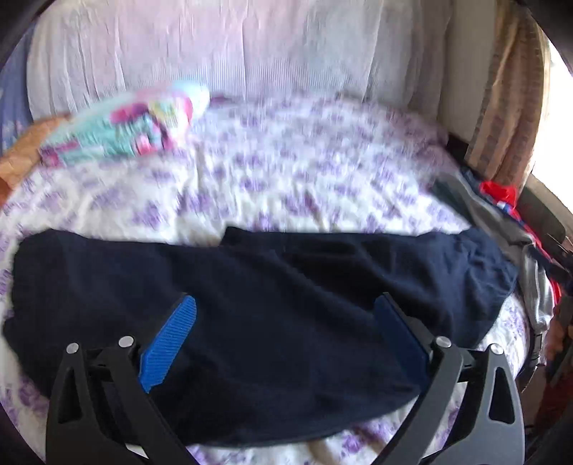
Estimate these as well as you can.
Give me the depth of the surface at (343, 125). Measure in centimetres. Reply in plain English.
65.3 cm or so.
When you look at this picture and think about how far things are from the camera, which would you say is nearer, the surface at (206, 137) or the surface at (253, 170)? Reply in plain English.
The nearer one is the surface at (253, 170).
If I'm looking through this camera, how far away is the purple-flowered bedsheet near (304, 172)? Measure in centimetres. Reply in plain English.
I'd say 40.3 cm.
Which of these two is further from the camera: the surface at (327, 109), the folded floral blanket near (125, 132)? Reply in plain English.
The surface at (327, 109) is deeper.
